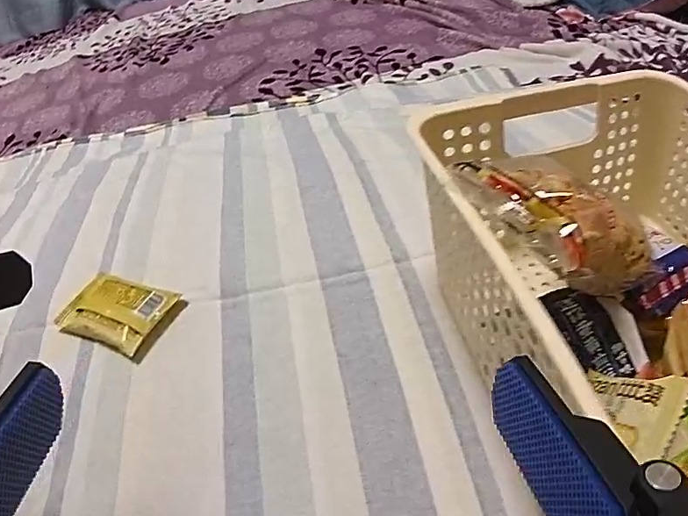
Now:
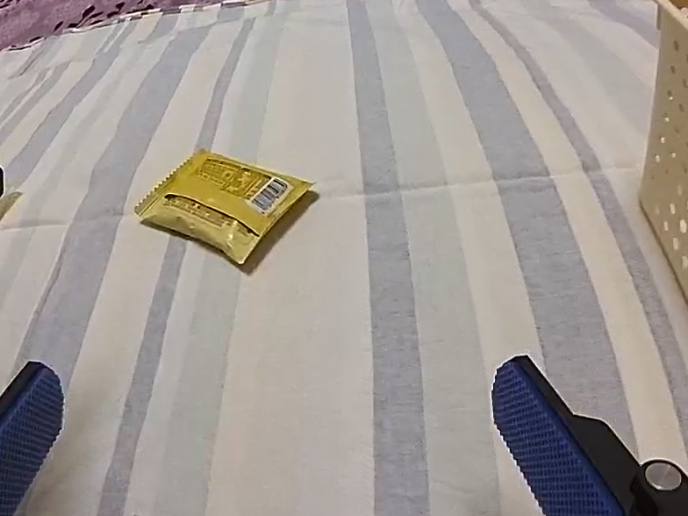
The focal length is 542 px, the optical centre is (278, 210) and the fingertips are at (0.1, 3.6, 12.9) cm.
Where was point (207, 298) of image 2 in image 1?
[109, 383]
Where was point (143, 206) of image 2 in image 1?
[60, 318]
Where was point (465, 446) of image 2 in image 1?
[288, 468]
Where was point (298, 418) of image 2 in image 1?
[173, 458]
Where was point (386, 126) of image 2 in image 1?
[241, 243]
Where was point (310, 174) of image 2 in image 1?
[181, 286]
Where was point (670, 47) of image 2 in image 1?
[422, 171]
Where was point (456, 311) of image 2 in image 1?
[284, 378]
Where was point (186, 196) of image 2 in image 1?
[90, 309]
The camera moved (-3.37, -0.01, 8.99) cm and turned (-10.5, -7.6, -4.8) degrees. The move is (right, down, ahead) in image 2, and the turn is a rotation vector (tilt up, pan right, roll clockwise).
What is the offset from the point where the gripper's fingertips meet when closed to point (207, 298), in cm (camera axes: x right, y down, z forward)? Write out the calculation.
Match in image 1: (109, 383)
Lens distortion: too large to triangulate
Depth ≈ 23.3 cm
Right of the camera = (x - centre x) × depth / focal length = (207 - 278) × 23.3 / 542 = -3.1 cm
Down from the camera = (y - centre y) × depth / focal length = (298 - 210) × 23.3 / 542 = 3.8 cm
Offset = (right, down, depth) - fingertips = (-3.1, 3.8, 23.3) - (0.1, 3.6, 12.9) = (-3.2, 0.2, 10.4) cm
Between the fingers? no
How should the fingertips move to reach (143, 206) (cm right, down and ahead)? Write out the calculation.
Match in image 1: (60, 318)
Lens distortion: too large to triangulate
Depth ≈ 27.8 cm
Right of the camera ≈ -7.1 cm
Down from the camera ≈ -0.2 cm
Offset = (right, down, depth) - fingertips = (-7.1, -0.2, 27.8) - (0.1, 3.6, 12.9) = (-7.2, -3.8, 14.9) cm
Between the fingers? no
